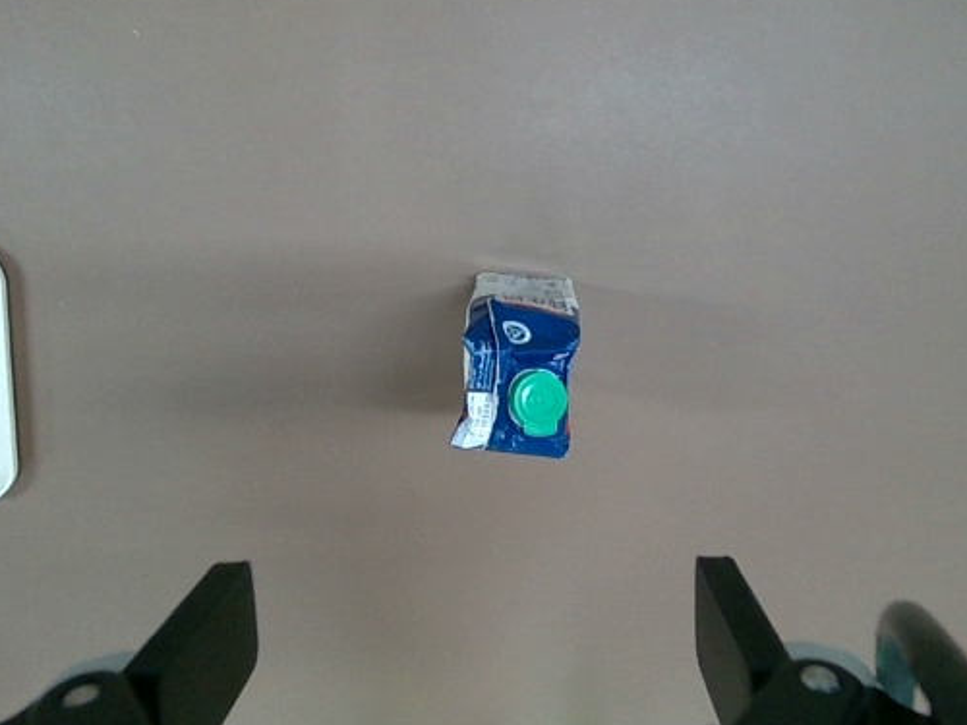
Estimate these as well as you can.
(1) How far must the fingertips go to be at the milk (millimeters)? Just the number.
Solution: 242
